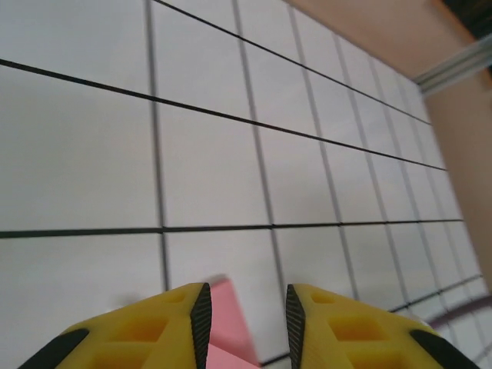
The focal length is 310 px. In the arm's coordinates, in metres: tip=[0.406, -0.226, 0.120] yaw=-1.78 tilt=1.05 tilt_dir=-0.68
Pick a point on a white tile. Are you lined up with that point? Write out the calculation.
White tile: pixel (78, 163)
Spot straight below the gripper: (127, 308)
Error right in the image ≈ -0.042 m
Error up in the image ≈ 0.079 m
Image right, in the arm's axes = (cos(yaw), sin(yaw)) = (cos(-1.78), sin(-1.78)) = (-0.208, -0.978)
Image up, in the arm's axes = (-sin(yaw), cos(yaw)) = (0.978, -0.208)
Move = error right · image right + error up · image up = -0.042 · (-0.208, -0.978) + 0.079 · (0.978, -0.208) = (0.086, 0.025) m
Goal = tip + move = (0.406, -0.226) + (0.086, 0.025) = (0.492, -0.201) m
Length of the move = √(0.086² + 0.025²) = 0.090 m
Lined up (within 0.02 m)? 0.090 ≥ 0.02, so no
